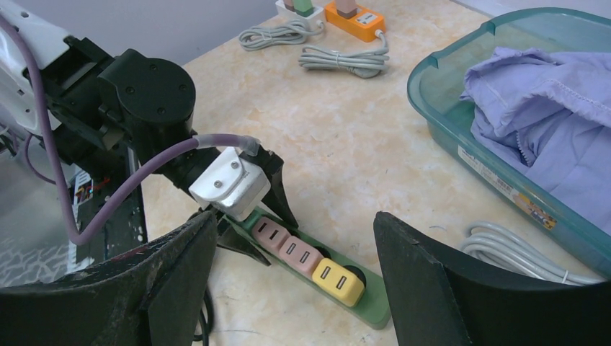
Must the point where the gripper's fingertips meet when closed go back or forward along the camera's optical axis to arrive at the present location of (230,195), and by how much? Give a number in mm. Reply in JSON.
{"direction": "forward", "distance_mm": 92}

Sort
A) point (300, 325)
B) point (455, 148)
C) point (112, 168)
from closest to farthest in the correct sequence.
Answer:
point (300, 325), point (455, 148), point (112, 168)

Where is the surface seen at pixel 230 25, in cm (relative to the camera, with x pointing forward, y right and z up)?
(81.5, -19.7, 39.3)

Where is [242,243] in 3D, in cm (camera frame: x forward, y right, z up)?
(33.0, -6.7, -7.2)

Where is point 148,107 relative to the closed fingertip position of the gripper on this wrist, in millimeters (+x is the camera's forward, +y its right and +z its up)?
(86, -115, 72)

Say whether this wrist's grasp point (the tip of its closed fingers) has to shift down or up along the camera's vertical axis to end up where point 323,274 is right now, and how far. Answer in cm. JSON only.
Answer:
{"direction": "down", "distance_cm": 7.3}

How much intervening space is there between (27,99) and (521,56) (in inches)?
23.53

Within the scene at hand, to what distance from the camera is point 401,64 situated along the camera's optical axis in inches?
21.80

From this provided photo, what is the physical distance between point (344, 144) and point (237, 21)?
0.545m

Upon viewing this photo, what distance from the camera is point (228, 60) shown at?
734mm

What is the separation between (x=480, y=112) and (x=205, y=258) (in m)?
0.410

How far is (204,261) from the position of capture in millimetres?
130

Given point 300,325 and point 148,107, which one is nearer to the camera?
point 148,107

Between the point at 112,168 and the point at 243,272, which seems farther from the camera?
the point at 112,168

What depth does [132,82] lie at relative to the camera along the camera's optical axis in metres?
0.236

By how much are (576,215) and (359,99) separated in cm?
34.7

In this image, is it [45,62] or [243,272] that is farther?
[243,272]

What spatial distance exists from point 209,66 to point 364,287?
0.638 meters

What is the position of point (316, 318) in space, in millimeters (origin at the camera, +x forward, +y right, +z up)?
(346, 12, -159)

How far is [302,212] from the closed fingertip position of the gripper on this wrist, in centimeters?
28.5

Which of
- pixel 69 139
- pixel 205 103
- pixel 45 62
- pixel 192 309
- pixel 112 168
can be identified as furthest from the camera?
pixel 205 103

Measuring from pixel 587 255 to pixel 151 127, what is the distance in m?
0.398

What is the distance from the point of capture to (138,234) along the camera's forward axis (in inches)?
19.37

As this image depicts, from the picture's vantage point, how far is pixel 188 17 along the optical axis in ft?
2.507

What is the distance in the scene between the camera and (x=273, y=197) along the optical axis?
1.142 ft

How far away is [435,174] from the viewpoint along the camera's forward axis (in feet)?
1.340

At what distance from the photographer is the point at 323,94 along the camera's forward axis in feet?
1.850
